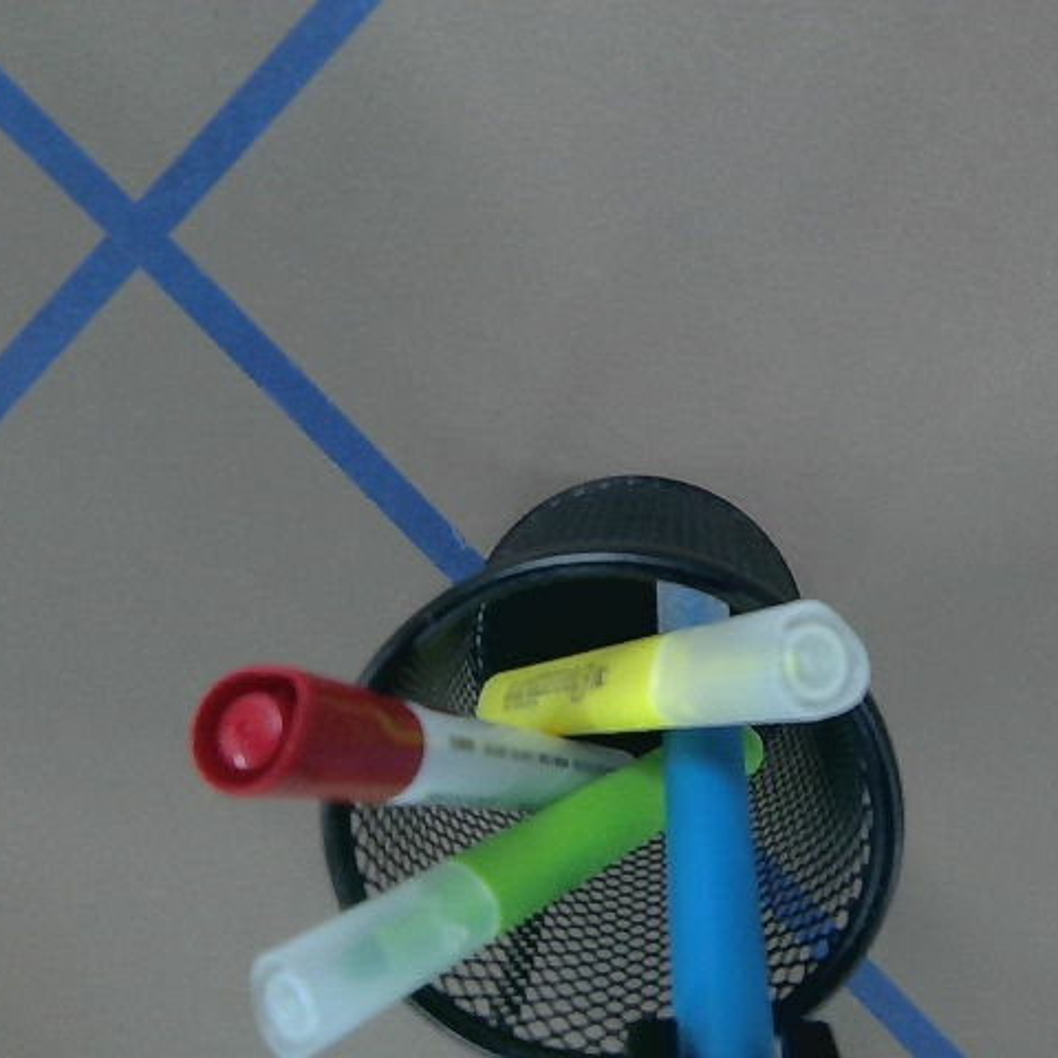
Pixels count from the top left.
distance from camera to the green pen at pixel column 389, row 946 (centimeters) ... 15
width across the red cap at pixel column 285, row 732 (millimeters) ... 15
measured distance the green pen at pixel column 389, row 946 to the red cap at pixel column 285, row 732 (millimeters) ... 45
